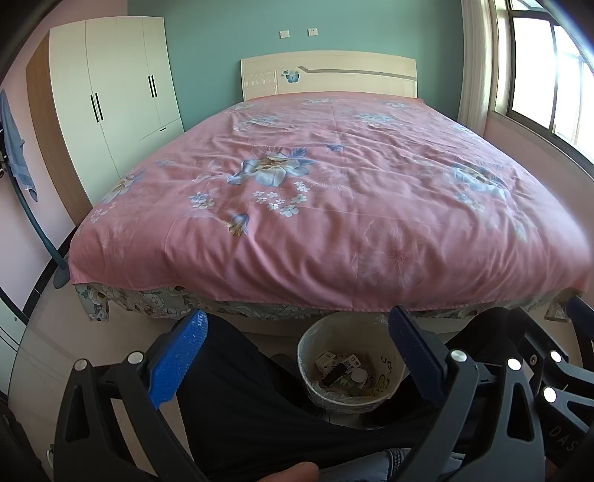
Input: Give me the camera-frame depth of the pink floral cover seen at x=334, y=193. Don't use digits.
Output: four hundred thirty-two millimetres
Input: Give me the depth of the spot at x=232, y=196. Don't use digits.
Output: four hundred sixty-five millimetres
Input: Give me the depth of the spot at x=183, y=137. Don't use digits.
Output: one thousand millimetres
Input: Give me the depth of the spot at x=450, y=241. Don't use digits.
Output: three hundred forty-two millimetres
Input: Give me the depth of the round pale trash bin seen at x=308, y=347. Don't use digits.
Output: five hundred twenty-two millimetres
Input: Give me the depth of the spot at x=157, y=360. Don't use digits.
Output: sixty-seven millimetres
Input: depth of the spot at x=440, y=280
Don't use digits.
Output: three hundred fifty millimetres
